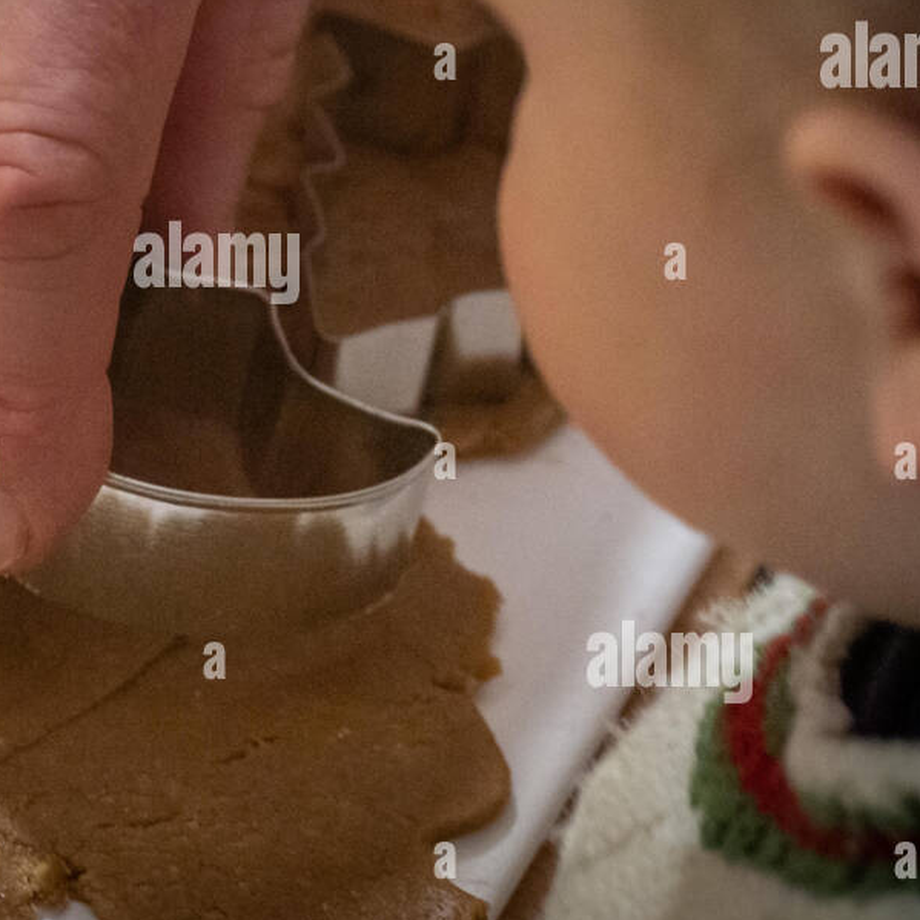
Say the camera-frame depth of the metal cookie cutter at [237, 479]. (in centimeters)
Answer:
27.7cm
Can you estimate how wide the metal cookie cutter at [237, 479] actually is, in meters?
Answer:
0.041m
